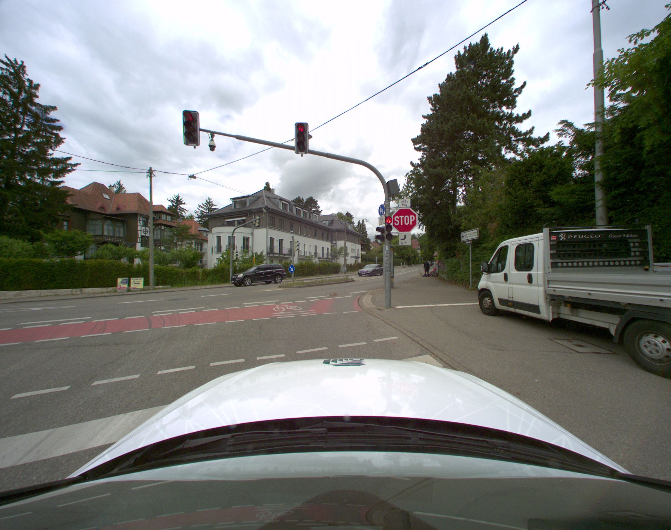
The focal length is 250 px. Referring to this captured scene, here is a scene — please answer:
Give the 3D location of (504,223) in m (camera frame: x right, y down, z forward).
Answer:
(7.22, -1.72, 11.04)

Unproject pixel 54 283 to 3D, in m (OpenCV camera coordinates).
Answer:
(-21.19, 1.46, 18.62)

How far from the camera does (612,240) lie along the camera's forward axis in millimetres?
5648

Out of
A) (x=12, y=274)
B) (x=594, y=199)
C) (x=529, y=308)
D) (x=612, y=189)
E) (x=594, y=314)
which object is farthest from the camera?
(x=12, y=274)

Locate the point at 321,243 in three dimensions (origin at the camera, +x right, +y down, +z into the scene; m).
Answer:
(-3.84, -4.05, 50.17)

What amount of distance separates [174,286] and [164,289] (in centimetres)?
143

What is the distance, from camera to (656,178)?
5836 mm

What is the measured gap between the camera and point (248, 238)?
3641 centimetres

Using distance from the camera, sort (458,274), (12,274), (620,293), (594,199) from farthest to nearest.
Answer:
(12,274)
(458,274)
(594,199)
(620,293)

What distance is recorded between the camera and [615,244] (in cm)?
508

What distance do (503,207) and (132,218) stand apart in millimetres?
52083

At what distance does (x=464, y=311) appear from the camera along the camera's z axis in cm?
782

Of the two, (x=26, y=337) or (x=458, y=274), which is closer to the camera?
(x=26, y=337)

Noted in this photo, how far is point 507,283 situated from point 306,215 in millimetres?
43218

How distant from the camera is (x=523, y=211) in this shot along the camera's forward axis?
956cm

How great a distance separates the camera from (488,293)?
7261 millimetres

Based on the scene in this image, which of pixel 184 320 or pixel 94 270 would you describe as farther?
pixel 94 270

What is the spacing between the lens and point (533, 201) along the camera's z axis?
8619mm

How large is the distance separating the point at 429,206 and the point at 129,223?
47690 mm

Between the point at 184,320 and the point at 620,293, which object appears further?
the point at 184,320

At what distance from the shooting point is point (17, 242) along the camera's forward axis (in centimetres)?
2276

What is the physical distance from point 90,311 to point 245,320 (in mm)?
6988

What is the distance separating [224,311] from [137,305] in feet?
16.3
